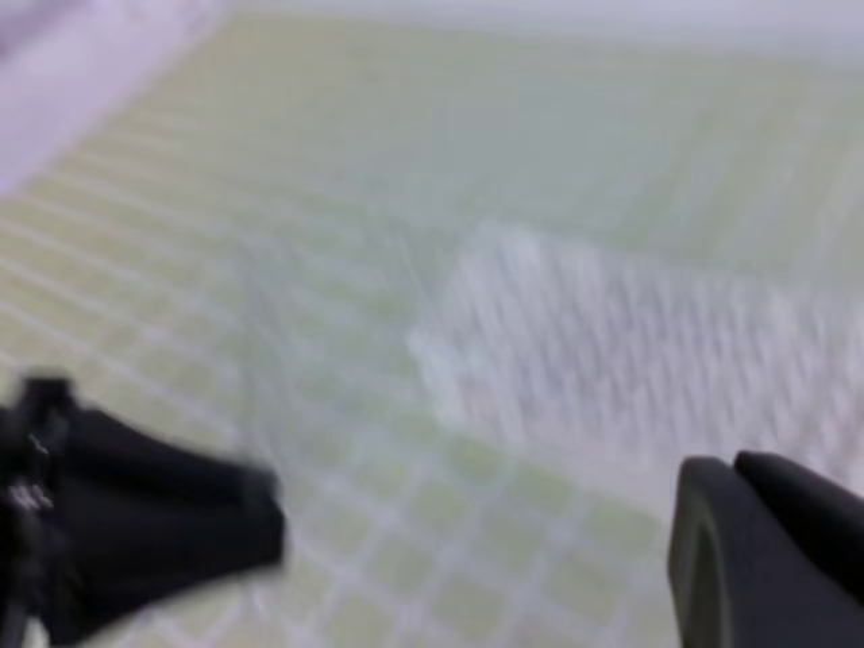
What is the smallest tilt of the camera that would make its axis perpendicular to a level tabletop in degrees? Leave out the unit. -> 47
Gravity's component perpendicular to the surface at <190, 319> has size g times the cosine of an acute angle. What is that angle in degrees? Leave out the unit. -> 0
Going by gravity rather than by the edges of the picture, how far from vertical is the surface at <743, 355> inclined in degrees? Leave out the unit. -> 75
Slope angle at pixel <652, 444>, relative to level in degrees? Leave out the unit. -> 57
